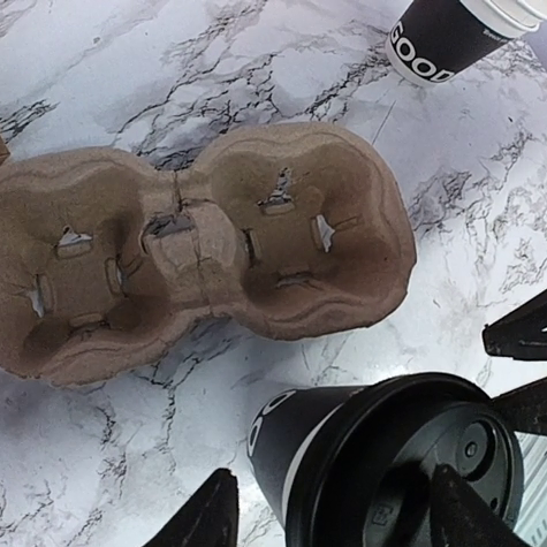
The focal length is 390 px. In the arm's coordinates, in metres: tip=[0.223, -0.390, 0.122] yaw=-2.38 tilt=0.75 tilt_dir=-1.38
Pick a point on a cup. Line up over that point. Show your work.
Cup: at (441, 37)
Going straight down, the gripper lands at: (333, 486)
Offset right in the picture ~ 0.119 m
Offset up in the picture ~ 0.253 m
Picture right, in the arm's axes = (cos(yaw), sin(yaw)) = (cos(-2.38), sin(-2.38)) = (-0.724, -0.690)
Picture up, in the arm's axes = (-sin(yaw), cos(yaw)) = (0.690, -0.724)
Move = offset right * picture right + offset up * picture up = 0.119 * (-0.724, -0.690) + 0.253 * (0.690, -0.724) = (0.088, -0.265) m
Target = tip + move = (0.223, -0.390) + (0.088, -0.265) = (0.311, -0.655) m
Length of the move = sqrt(0.088**2 + (-0.265)**2) = 0.279 m
Lined up before moving (within 0.02 m)? 0.279 >= 0.02, so no
